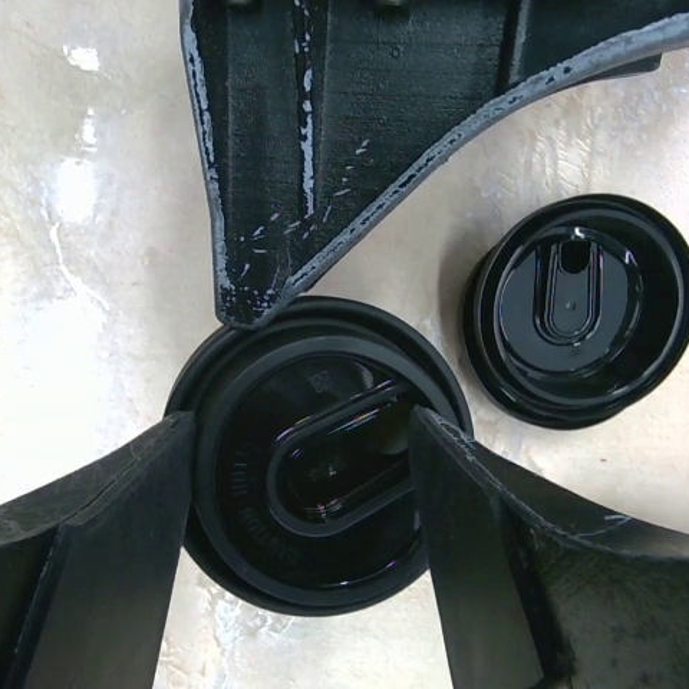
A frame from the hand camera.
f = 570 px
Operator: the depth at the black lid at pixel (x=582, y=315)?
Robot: Somewhere near 0.240 meters.
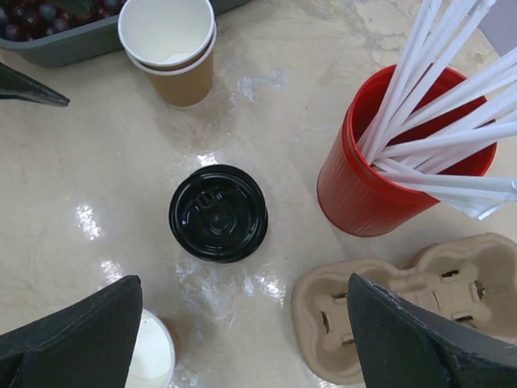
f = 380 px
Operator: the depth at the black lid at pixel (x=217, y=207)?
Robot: Somewhere near 0.375 meters.
